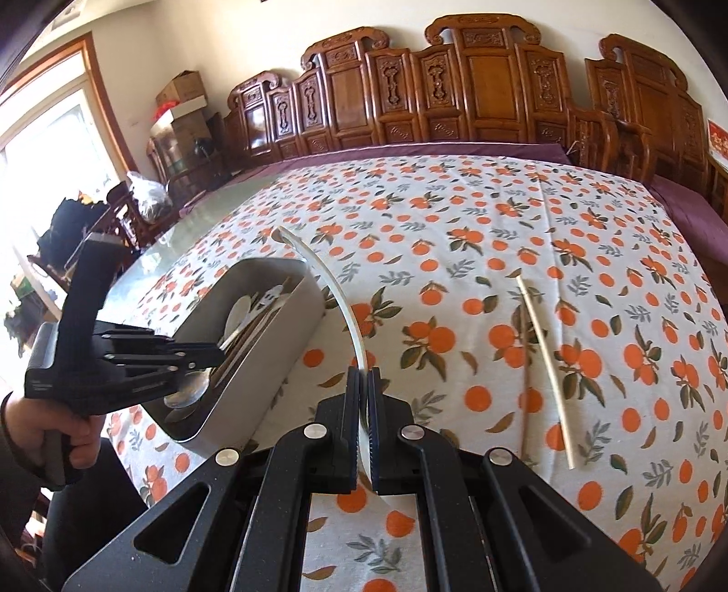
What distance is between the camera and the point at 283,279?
0.315m

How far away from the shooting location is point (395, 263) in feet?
1.076

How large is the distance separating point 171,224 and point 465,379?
202.5cm

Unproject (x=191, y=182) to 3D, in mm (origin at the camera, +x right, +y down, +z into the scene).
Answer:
(-1164, -779, 1531)

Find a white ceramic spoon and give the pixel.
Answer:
(338, 295)

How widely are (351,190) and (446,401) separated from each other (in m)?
0.459

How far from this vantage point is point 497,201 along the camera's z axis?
0.387 meters

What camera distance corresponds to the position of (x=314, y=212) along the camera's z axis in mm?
498

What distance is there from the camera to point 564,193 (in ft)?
1.228

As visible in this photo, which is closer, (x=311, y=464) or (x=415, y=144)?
(x=311, y=464)

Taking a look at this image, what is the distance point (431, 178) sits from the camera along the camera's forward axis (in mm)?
500

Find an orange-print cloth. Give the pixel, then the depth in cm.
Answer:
(502, 218), 35.1 cm

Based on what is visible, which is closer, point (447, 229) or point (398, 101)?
point (447, 229)

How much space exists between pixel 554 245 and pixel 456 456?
324 millimetres

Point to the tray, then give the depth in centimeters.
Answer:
(273,360), 22.5 centimeters

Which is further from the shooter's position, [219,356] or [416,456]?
[219,356]

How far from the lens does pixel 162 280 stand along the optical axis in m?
0.496

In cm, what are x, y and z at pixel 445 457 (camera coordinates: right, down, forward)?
(2.2, 4.3, 6.4)

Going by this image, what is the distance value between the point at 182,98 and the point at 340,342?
2.319 m

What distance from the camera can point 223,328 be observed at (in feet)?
1.007
